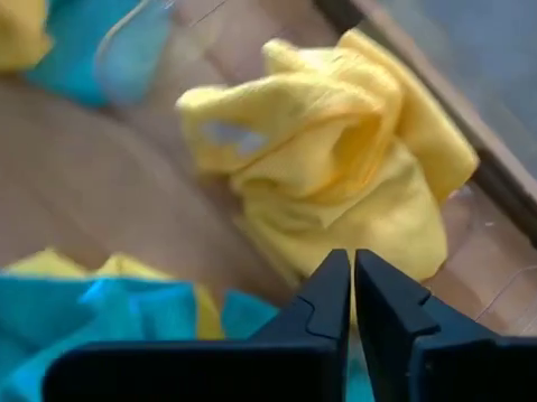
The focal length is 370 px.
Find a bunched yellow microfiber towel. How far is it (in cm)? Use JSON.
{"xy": [336, 157], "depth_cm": 22.8}
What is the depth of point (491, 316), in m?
0.302
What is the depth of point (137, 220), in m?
0.262
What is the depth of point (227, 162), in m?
0.214
